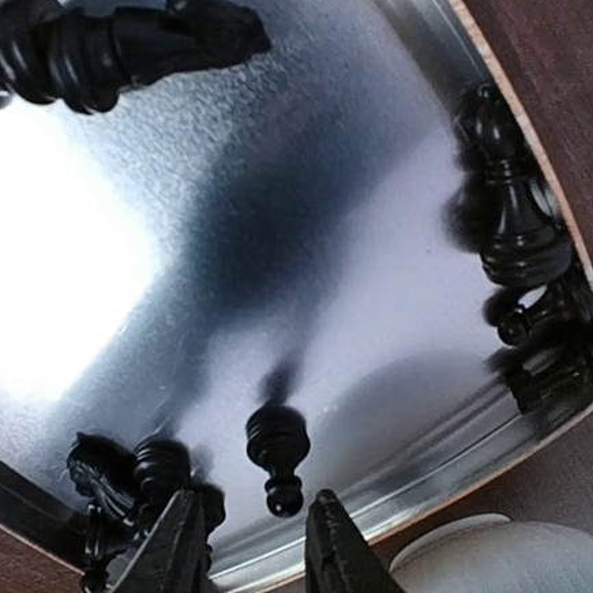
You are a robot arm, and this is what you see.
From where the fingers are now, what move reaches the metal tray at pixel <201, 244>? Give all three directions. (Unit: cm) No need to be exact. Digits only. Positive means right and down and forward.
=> -1, -5, 2
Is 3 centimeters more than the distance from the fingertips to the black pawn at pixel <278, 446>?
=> Yes.
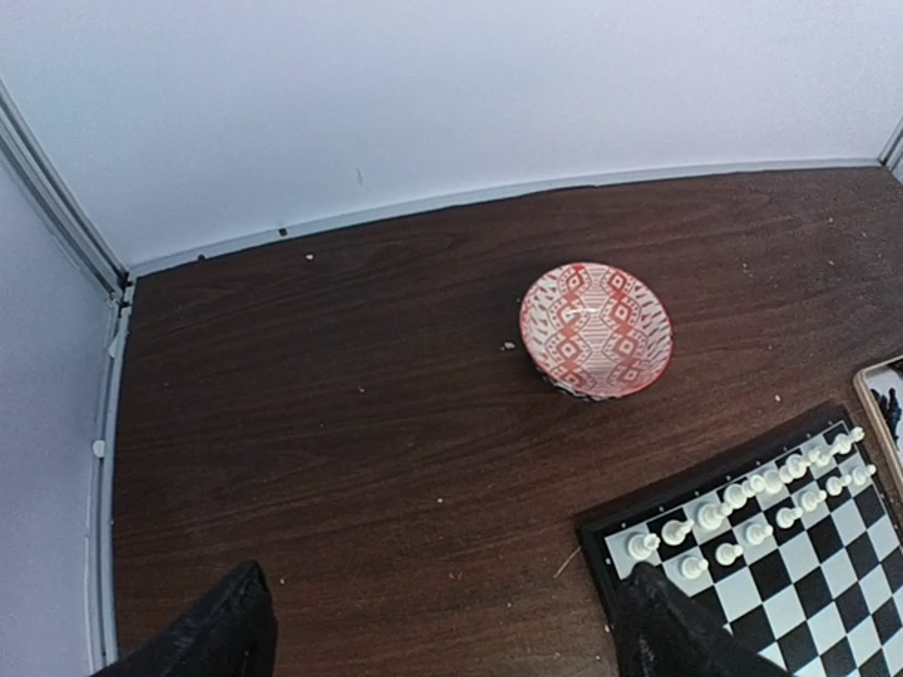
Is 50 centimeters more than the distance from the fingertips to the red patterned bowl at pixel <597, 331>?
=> Yes.
